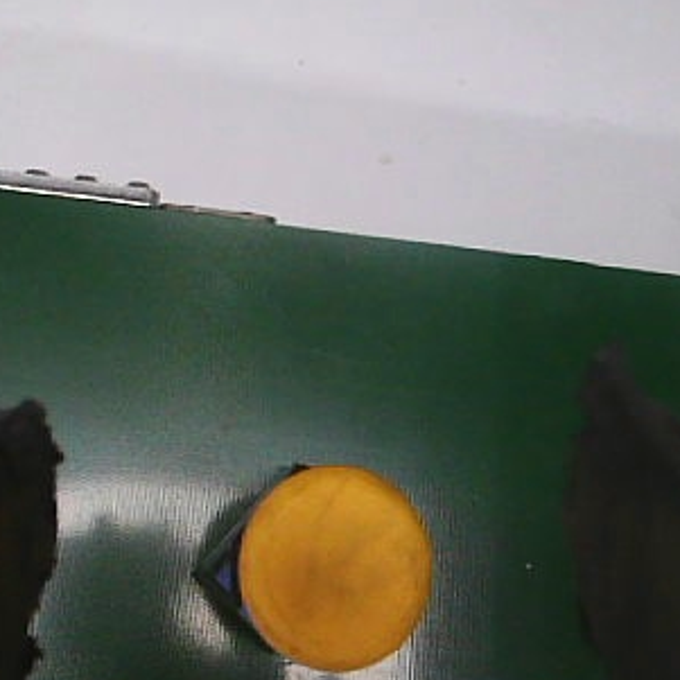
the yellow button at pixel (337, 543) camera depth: 18.4 cm.
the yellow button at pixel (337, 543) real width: 3.2 cm.
